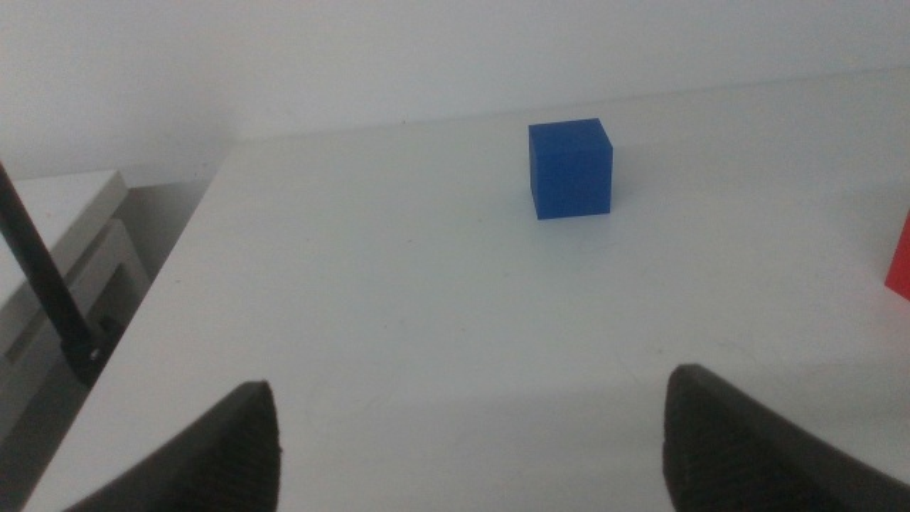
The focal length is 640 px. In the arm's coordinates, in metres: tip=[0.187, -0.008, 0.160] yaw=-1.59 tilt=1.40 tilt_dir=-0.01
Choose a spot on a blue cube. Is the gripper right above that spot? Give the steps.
Blue cube: at (570, 144)
Going straight down, the gripper lands: below the image
Offset right in the image ≈ 0.067 m
Offset up in the image ≈ 0.313 m
Image right, in the arm's axes = (cos(yaw), sin(yaw)) = (cos(-1.59), sin(-1.59)) = (-0.019, -1.000)
Image up, in the arm's axes = (-sin(yaw), cos(yaw)) = (1.000, -0.019)
Move = offset right × image right + offset up × image up = 0.067 × (-0.019, -1.000) + 0.313 × (1.000, -0.019) = (0.312, -0.073) m
Target = tip + move = (0.187, -0.008) + (0.312, -0.073) = (0.499, -0.081) m
Length of the move = √(0.312² + (-0.073)²) = 0.320 m
Lined up (within 0.02 m)? 0.320 ≥ 0.02, so no
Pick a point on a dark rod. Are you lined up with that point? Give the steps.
Dark rod: at (20, 233)
Going straight down, the gripper lands: below the image
Offset right in the image ≈ -0.311 m
Offset up in the image ≈ 0.304 m
Image right, in the arm's axes = (cos(yaw), sin(yaw)) = (cos(-1.59), sin(-1.59)) = (-0.019, -1.000)
Image up, in the arm's axes = (-sin(yaw), cos(yaw)) = (1.000, -0.019)
Move = offset right × image right + offset up × image up = -0.311 × (-0.019, -1.000) + 0.304 × (1.000, -0.019) = (0.310, 0.305) m
Target = tip + move = (0.187, -0.008) + (0.310, 0.305) = (0.497, 0.297) m
Length of the move = √(0.310² + 0.305²) = 0.435 m
Lined up (within 0.02 m)? 0.435 ≥ 0.02, so no
